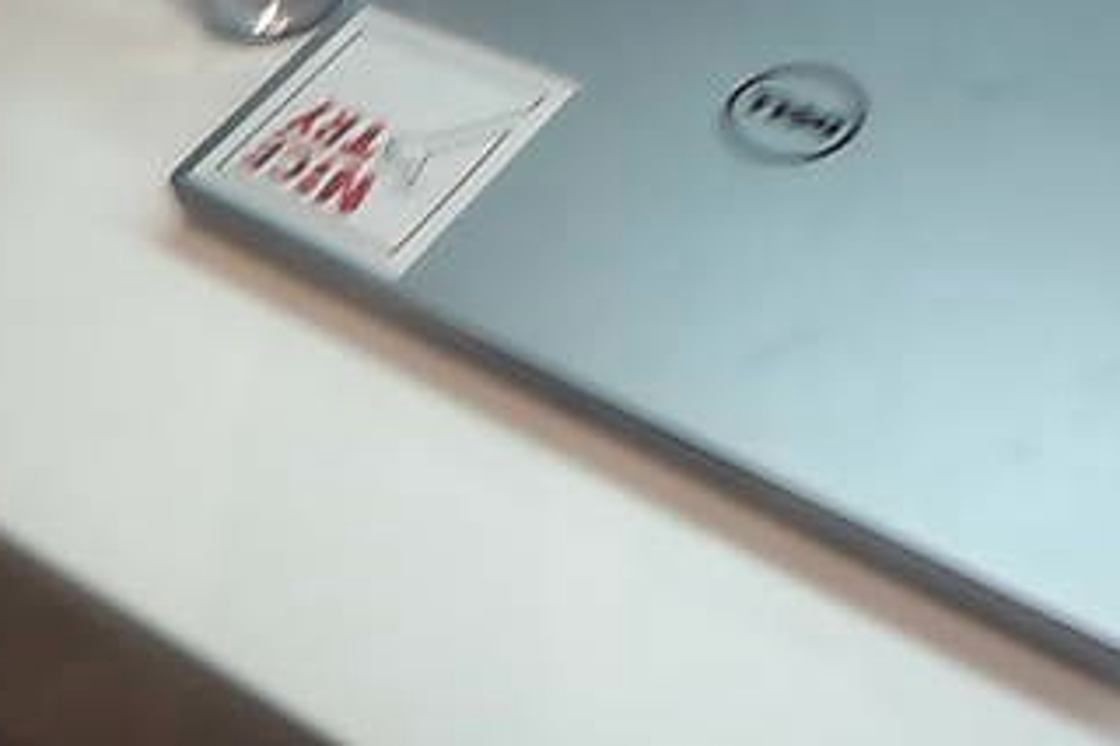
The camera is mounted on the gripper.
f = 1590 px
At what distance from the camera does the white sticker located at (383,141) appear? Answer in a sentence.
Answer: Looking through the camera, the white sticker located at (383,141) is about 50.2 centimeters away.
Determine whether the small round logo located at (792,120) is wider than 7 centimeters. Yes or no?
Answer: No.
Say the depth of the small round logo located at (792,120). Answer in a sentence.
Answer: The small round logo located at (792,120) has a depth from the camera of 47.0 centimeters.
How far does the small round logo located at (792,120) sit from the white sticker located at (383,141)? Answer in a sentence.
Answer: Measured in 3D, the distance from the white sticker located at (383,141) to the small round logo located at (792,120) is 12.5 centimeters.
